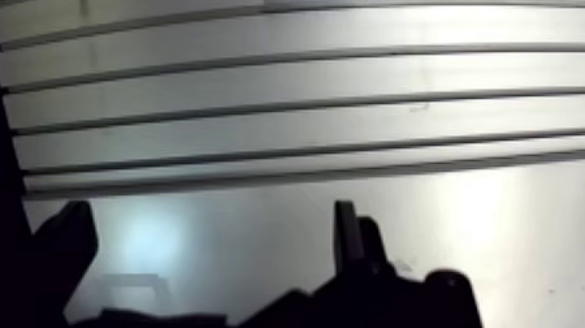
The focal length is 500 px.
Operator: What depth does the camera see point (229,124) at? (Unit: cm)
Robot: 51.1 centimeters
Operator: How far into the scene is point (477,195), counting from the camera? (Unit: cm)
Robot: 53.3 centimeters
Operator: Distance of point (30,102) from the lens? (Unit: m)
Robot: 0.498 meters
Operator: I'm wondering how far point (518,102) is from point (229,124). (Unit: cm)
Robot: 31.2 centimeters
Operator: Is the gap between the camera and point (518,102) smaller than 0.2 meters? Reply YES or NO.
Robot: NO
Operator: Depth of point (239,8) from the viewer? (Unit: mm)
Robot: 471 millimeters
